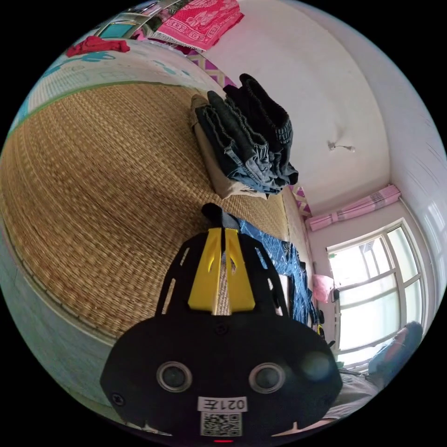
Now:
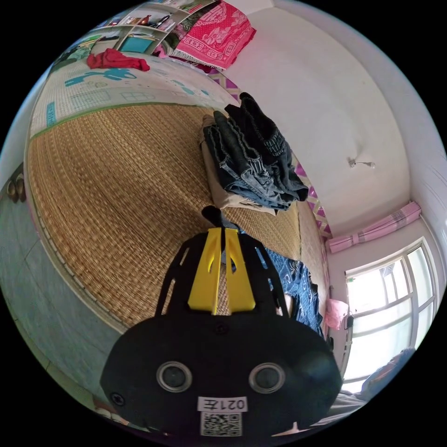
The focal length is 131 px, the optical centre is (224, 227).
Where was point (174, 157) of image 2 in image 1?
[168, 141]
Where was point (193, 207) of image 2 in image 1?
[198, 199]
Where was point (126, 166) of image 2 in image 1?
[114, 155]
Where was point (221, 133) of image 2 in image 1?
[220, 115]
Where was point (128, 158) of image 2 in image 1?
[115, 144]
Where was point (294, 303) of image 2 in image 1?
[290, 283]
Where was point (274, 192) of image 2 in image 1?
[270, 177]
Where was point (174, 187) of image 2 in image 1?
[174, 177]
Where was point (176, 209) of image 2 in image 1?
[181, 203]
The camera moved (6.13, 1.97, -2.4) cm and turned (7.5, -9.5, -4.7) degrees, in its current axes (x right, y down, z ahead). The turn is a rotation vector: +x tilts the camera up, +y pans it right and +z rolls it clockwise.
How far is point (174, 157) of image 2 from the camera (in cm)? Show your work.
Same point in image 1: (168, 141)
Lens distortion: too large to triangulate
Depth by eye ≈ 28.8 cm
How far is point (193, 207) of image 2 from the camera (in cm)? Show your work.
Same point in image 1: (198, 199)
Lens distortion: small
Without the rotation = (198, 199) rotated by (-7.5, 9.5, 4.7) degrees = (222, 216)
Parallax in x = 222 - 193 = 29 px
Pixels from centre = 222 - 224 = -2 px
Depth = (focal length * move right - pixels from centre * move ahead) / parallax = (131 * 6.13 - (-2) * (-2.4)) / 29 = (803.03 - 4.8) / 29 = 798.23 / 29 = 27.5 cm
